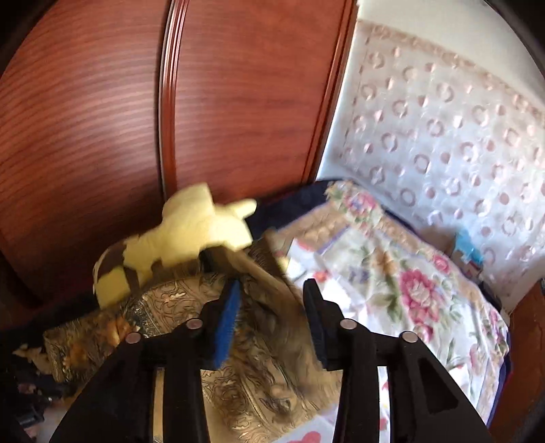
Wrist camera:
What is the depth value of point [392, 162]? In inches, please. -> 57.2 inches, roughly.
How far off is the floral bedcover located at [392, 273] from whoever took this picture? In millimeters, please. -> I'd say 719 millimeters.
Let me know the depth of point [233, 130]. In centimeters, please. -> Somewhere near 63.8 centimeters.
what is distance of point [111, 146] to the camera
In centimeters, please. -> Depth: 41.7 centimeters.
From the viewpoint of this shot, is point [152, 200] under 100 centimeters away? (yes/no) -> Yes.
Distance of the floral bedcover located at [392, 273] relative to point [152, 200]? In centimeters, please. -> It comes to 90.3 centimeters.
